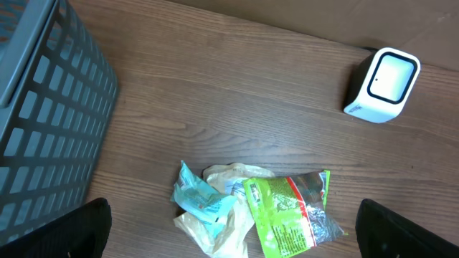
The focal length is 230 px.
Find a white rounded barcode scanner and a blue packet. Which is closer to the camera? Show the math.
White rounded barcode scanner: at (384, 75), depth ≈ 42.4 cm
Blue packet: at (209, 204), depth ≈ 36.9 cm
Compare the depths: 36.9 < 42.4
Closer to the camera: blue packet
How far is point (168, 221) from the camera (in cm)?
43.1
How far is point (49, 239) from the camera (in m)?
0.064
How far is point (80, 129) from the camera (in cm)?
33.7
